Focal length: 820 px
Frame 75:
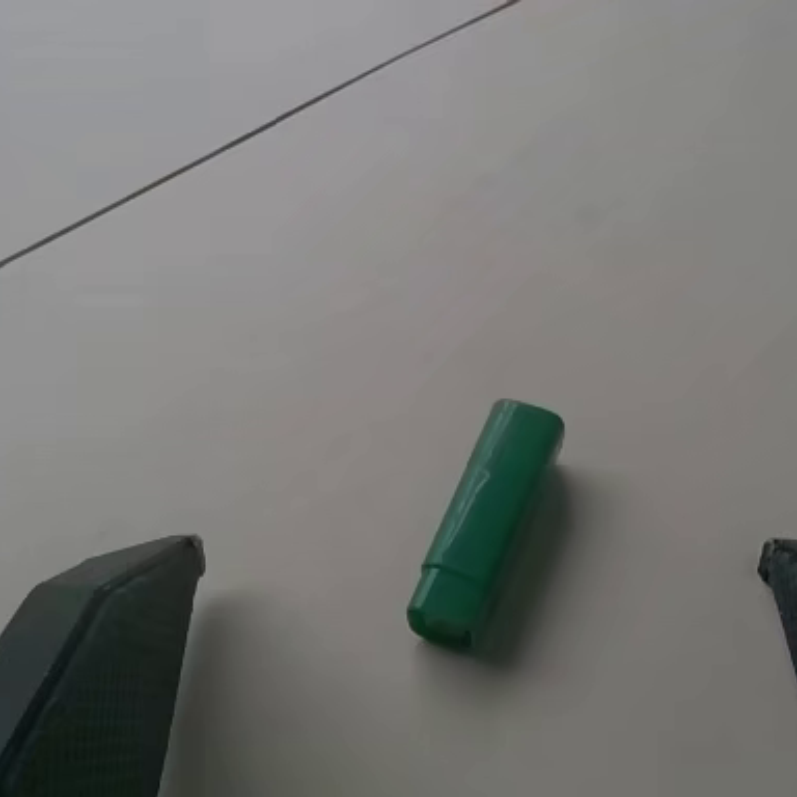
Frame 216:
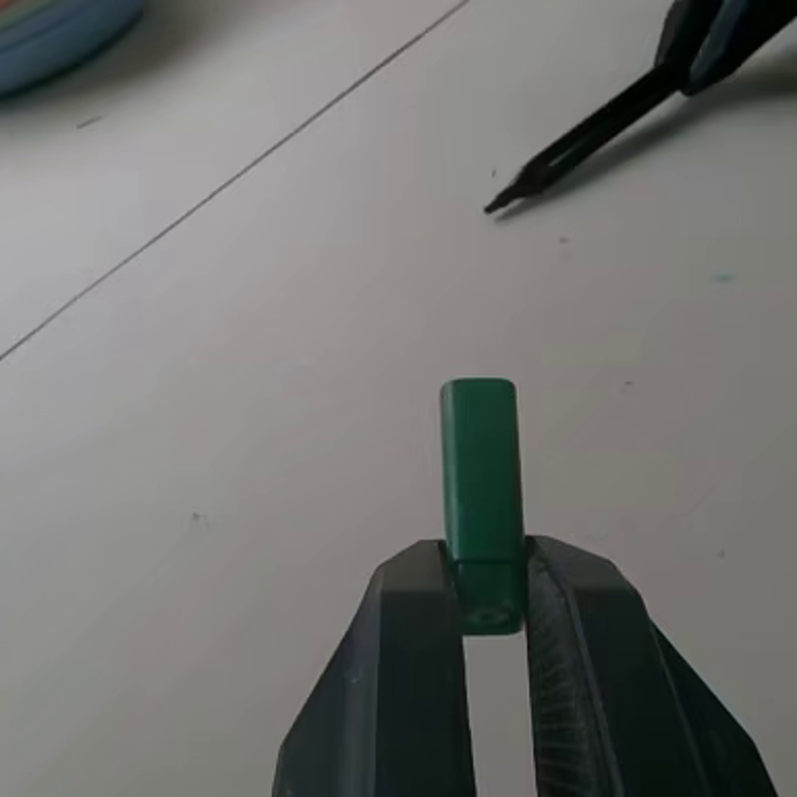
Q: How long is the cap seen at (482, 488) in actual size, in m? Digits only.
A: 0.032
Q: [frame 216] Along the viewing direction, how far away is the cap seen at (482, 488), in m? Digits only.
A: 0.100
